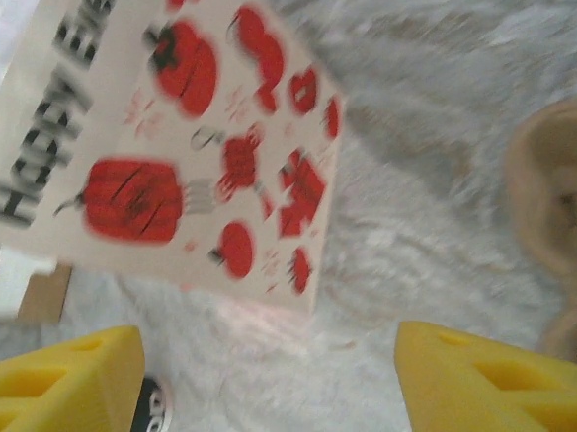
<question>How far apart are the jaw tips and the brown pulp cup carrier @ column 543, row 153?</question>
<answer>~21.7 centimetres</answer>
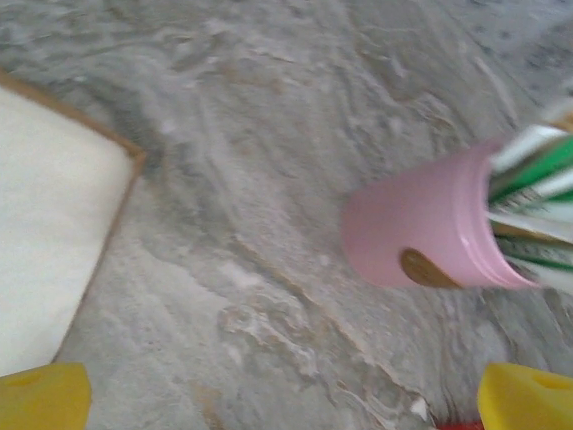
<question>How far apart are the jaw tips and the pink cup @ column 416, row 227?</question>
<answer>~21.7 centimetres</answer>
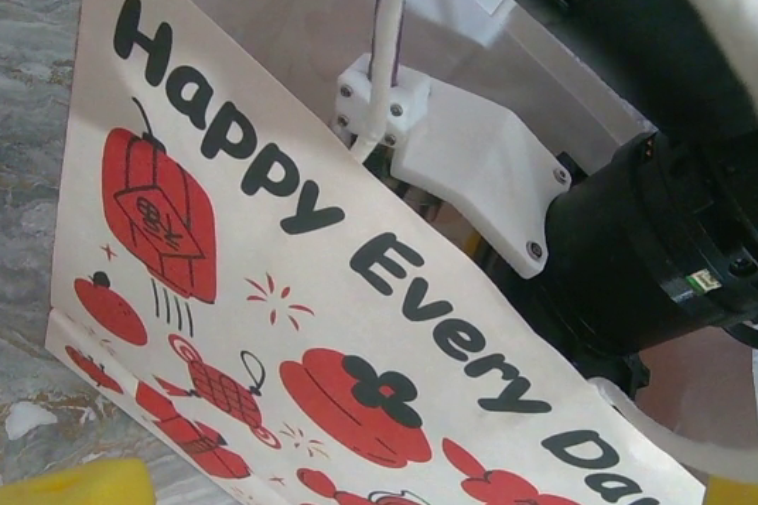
<question>How far apart are the jaw tips and the paper bag @ column 253, row 299?</question>
<answer>~9.9 centimetres</answer>
